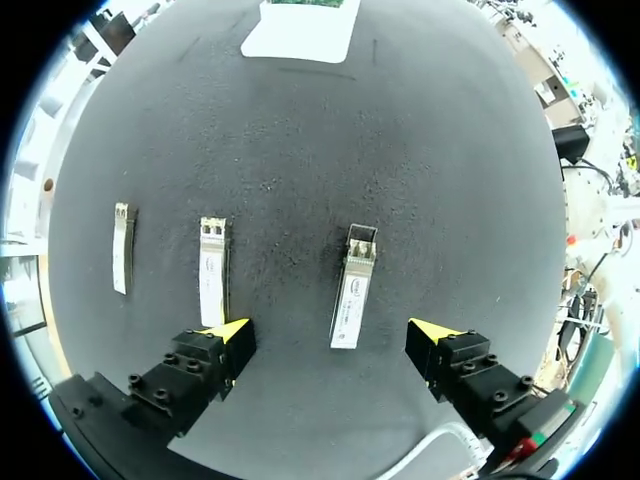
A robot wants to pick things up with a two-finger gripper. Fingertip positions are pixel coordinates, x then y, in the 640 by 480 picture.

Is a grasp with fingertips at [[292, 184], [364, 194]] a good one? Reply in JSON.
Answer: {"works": false, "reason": "misses"}

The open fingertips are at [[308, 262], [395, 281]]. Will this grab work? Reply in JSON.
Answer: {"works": true}

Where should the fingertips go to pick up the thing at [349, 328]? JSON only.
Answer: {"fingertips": [[315, 283], [384, 292]]}

